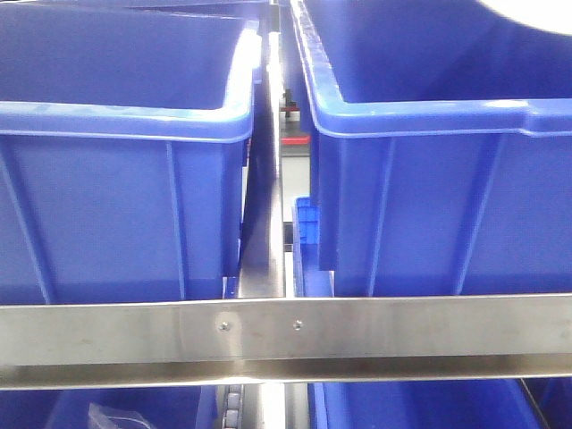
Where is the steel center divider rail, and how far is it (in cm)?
(262, 273), 35.8 cm
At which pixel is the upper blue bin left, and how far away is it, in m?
(126, 125), 0.251 m
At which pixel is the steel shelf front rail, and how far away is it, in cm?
(247, 342), 35.5 cm
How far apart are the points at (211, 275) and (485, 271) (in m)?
0.21
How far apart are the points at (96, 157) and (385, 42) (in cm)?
53.7
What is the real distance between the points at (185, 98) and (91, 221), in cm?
32.1
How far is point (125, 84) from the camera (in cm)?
57.5
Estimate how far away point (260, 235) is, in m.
0.40
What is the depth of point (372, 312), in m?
0.34
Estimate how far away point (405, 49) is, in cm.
68.3
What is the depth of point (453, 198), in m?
0.30
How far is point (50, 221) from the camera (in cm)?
30.3
